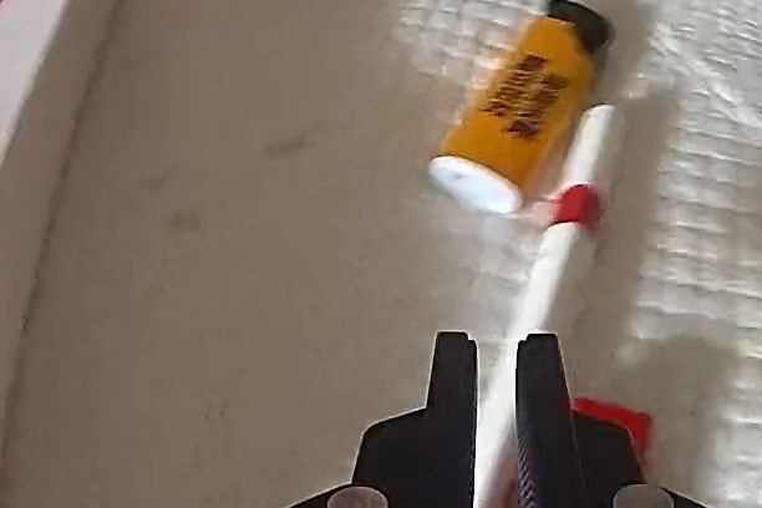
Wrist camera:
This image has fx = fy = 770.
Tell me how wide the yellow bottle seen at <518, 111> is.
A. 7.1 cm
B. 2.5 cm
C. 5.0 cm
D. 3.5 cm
B
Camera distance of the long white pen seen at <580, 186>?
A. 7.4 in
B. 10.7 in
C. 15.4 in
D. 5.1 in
A
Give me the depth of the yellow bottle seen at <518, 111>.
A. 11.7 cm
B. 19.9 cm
B
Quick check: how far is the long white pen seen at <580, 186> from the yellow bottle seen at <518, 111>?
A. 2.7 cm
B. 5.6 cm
A
